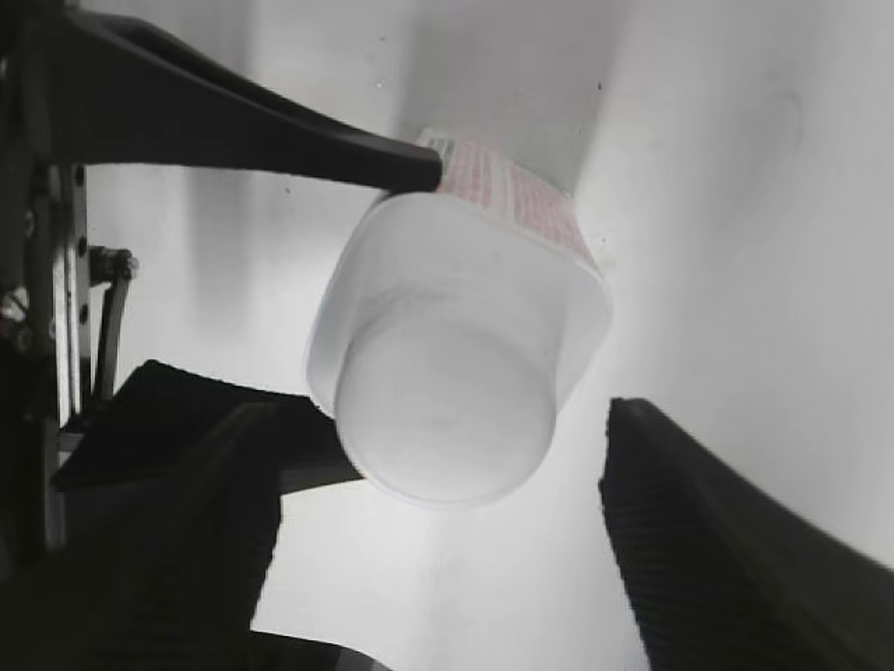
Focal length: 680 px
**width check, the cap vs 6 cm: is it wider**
No

